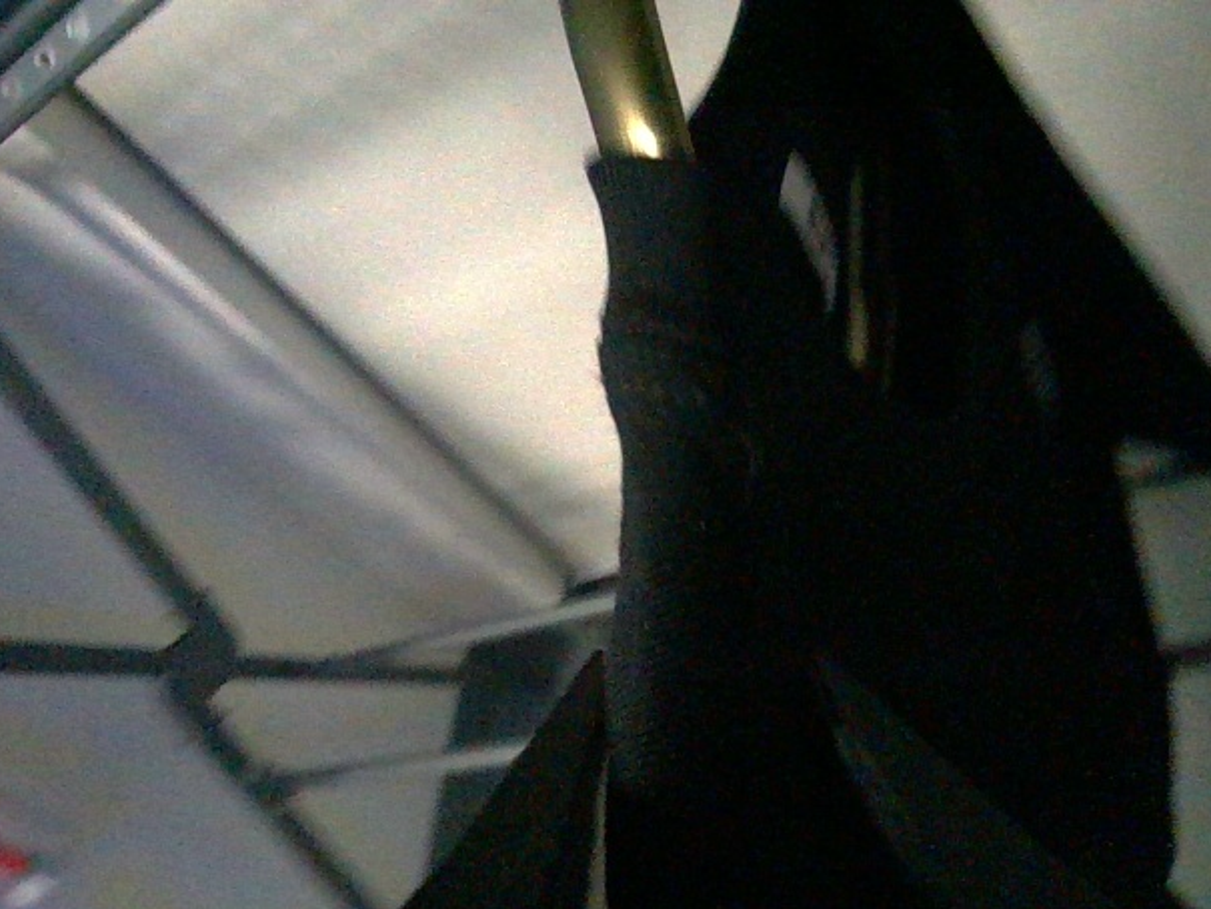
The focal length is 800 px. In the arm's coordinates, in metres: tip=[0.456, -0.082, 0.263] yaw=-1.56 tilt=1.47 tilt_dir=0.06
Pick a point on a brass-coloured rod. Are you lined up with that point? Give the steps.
Brass-coloured rod: pixel (621, 61)
Going straight down, the gripper lands at: (683, 669)
Offset right in the picture: about 0.019 m, after correcting for the viewing angle (in raw pixels, the point is left of the landing spot)
Offset up in the picture: about 0.043 m
Picture right, in the arm's axes = (cos(yaw), sin(yaw)) = (cos(-1.56), sin(-1.56)) = (0.011, -1.000)
Picture up, in the arm's axes = (-sin(yaw), cos(yaw)) = (1.000, 0.011)
Move = offset right * picture right + offset up * picture up = 0.019 * (0.011, -1.000) + 0.043 * (1.000, 0.011) = (0.043, -0.019) m
New position = tip + move = (0.456, -0.082) + (0.043, -0.019) = (0.499, -0.101) m
Distance to move = sqrt(0.043^2 + (-0.019)^2) = 0.047 m
Lined up (within 0.02 m)? 0.047 >= 0.02, so no
